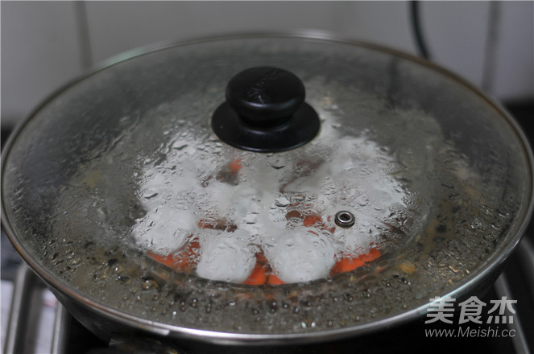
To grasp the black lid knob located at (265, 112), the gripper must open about 6.1 cm.
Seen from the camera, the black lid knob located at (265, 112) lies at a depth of 48.7 cm.
